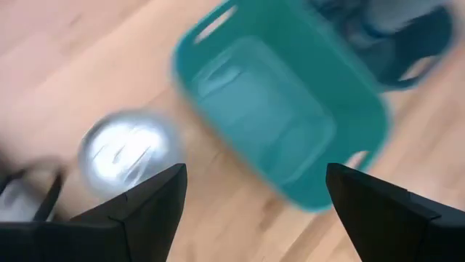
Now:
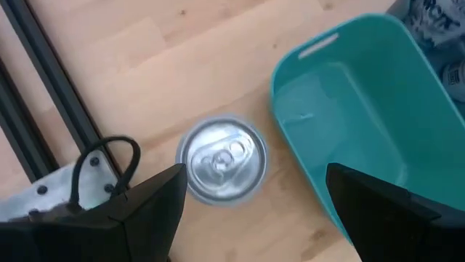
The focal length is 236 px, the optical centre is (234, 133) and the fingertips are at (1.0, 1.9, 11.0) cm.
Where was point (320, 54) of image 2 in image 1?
[223, 33]
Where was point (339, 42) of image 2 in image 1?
[237, 17]
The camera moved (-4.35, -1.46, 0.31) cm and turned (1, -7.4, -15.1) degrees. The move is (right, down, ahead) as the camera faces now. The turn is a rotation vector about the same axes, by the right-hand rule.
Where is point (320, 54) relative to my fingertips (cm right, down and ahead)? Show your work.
In image 1: (223, 33)
Lens distortion: small
Corrected for the turn = (223, 33) rotated by (-1, 7.4, 15.1) degrees = (279, 41)
Shift in x = 279 - 320 = -41 px
Pixels from centre = 279 - 234 = 45 px
Depth = (focal length × move right - pixels from centre × move ahead) / shift = (236 × (-4.35) - 45 × 0.31) / (-41) = (-1026.6 - 13.95) / (-41) = -1040.55 / (-41) = 25.4 cm
Right of the camera = (x - centre x) × depth / focal length = (320 - 234) × 25.4 / 236 = 9.3 cm
Down from the camera = (y - centre y) × depth / focal length = (54 - 133) × 25.4 / 236 = -8.5 cm
From the fingertips = (right, down, depth) - fingertips = (9.3, -8.5, 25.4) - (1.0, 1.9, 11.0) = (8.3, -10.4, 14.4) cm
Would closing now pinch that exact spot? no
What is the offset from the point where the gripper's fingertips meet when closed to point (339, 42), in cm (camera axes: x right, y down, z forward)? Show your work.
In image 1: (237, 17)
Lens distortion: small
Corrected for the turn = (237, 17) rotated by (-1, 7.4, 15.1) degrees = (297, 29)
Shift in x = 297 - 339 = -42 px
Pixels from centre = 297 - 234 = 63 px
Depth = (focal length × move right - pixels from centre × move ahead) / shift = (236 × (-4.35) - 63 × 0.31) / (-42) = (-1026.6 - 19.53) / (-42) = -1046.13 / (-42) = 24.9 cm
Right of the camera = (x - centre x) × depth / focal length = (339 - 234) × 24.9 / 236 = 11.1 cm
Down from the camera = (y - centre y) × depth / focal length = (42 - 133) × 24.9 / 236 = -9.6 cm
From the fingertips = (right, down, depth) - fingertips = (11.1, -9.6, 24.9) - (1.0, 1.9, 11.0) = (10.1, -11.5, 13.9) cm
Would closing now pinch that exact spot? no
